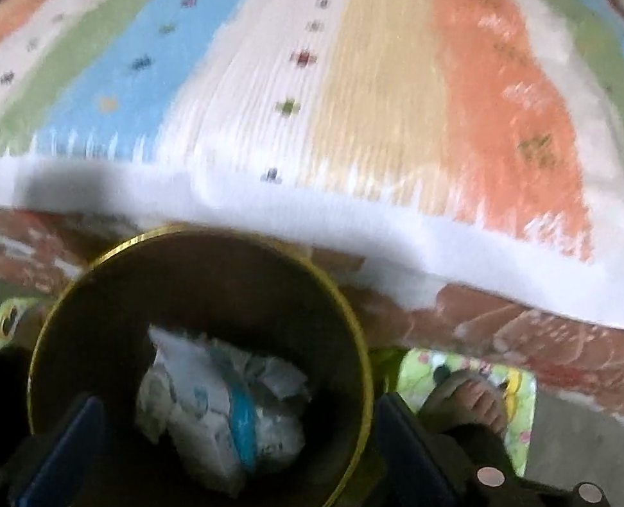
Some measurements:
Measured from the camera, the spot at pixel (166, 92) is 276 millimeters away.
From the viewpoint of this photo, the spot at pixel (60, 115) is 273 millimeters away.
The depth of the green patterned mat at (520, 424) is 456 millimeters.
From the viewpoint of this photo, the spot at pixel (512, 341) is 290 millimeters away.
